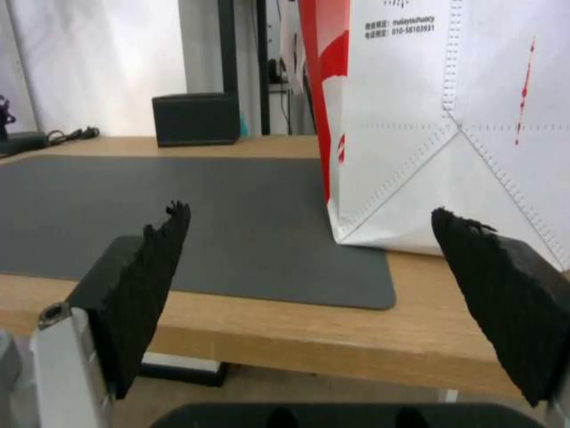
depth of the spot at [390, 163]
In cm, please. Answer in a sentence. The z-distance from the camera to the spot at [390, 163] is 27.2cm.
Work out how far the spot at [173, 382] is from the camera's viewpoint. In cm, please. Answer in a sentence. Along the camera's viewing axis, the spot at [173, 382] is 117.8cm out.
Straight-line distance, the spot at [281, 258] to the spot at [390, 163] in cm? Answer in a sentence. Taking depth into account, the spot at [281, 258] and the spot at [390, 163] are 13.0cm apart.
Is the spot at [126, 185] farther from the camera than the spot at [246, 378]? no
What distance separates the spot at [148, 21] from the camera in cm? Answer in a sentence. The camera sees the spot at [148, 21] at a depth of 83.0cm.
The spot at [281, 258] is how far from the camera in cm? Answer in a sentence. The camera is separated from the spot at [281, 258] by 30.6cm.
